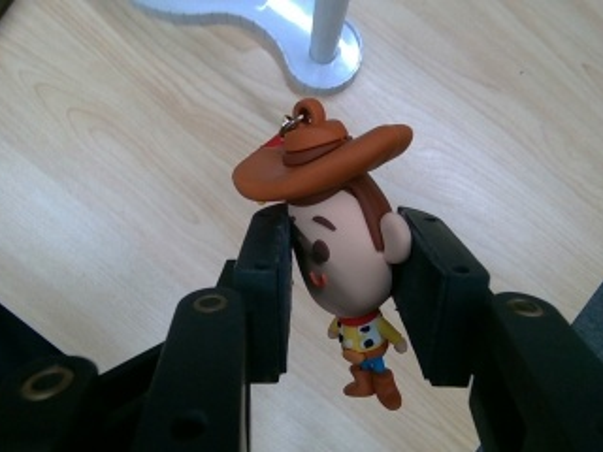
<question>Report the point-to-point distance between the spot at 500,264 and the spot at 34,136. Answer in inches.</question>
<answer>14.3 in.</answer>
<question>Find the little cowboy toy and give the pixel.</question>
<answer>345,247</answer>
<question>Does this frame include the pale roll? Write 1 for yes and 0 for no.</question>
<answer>0</answer>
